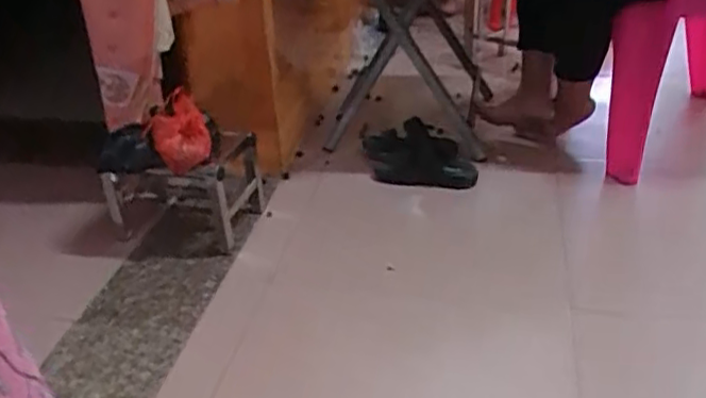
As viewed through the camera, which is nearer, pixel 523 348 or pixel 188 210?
pixel 523 348

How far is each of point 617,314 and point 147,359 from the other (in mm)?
900

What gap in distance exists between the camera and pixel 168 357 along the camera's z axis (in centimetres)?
126.8

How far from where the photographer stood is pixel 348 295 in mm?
1463

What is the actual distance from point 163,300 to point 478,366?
678 millimetres

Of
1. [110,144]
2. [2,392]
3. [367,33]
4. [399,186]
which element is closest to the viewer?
[2,392]

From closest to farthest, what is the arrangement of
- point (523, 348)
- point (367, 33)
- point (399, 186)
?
point (523, 348), point (399, 186), point (367, 33)

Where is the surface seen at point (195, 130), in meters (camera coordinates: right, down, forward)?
(-0.344, -0.149, 1.474)

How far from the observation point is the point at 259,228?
165.1cm

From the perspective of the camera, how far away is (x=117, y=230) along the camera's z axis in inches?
65.36

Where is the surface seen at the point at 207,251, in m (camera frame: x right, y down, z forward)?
(-0.345, 0.125, 1.611)

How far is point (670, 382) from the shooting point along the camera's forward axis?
1.250 metres

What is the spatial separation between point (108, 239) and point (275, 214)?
423mm

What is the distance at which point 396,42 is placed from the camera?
2065mm

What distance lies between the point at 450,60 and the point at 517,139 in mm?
557

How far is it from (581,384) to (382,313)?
0.422 meters

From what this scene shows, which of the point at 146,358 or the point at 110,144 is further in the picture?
the point at 110,144

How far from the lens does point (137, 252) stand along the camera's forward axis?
5.402 feet

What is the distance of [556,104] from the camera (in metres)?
1.701

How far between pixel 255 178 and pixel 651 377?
100.4 centimetres

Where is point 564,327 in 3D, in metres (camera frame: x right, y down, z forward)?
(0.425, 0.258, 1.363)

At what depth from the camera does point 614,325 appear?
1.303 metres

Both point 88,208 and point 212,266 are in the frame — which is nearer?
point 212,266
